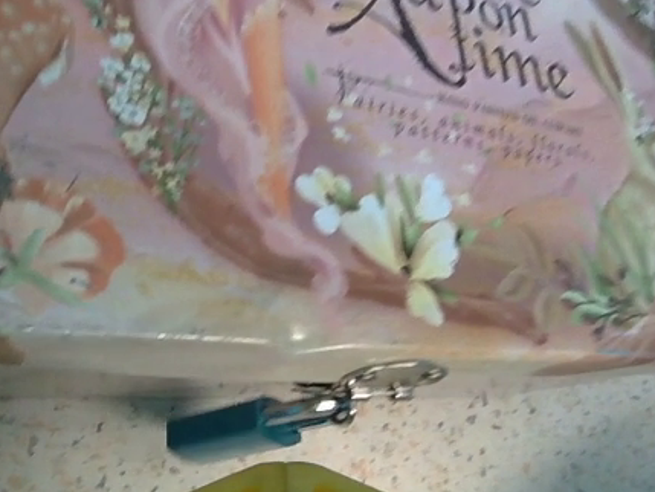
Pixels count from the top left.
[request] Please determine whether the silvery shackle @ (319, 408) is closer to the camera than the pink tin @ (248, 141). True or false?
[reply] false
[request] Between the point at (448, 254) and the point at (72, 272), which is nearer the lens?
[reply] the point at (72, 272)
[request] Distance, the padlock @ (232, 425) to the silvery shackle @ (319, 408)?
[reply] 2.0 cm
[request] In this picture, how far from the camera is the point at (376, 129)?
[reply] 12.3 cm
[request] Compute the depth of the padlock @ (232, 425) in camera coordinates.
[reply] 12.9 cm
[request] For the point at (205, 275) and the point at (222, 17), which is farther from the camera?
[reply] the point at (222, 17)
